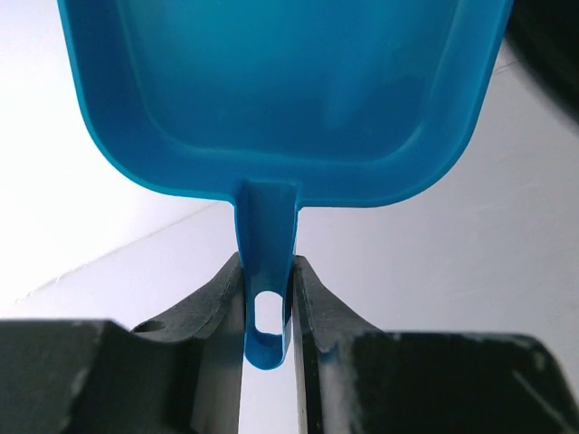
The depth at the spot at pixel x=227, y=146 is 5.1 inches.
The depth at the spot at pixel x=343, y=290 is 14.8 inches.
The depth at the glossy blue plastic dustpan at x=281, y=81 is 4.7 inches.
The depth at the spot at pixel x=204, y=266 is 16.8 inches.
The depth at the spot at pixel x=90, y=403 is 1.5 inches.
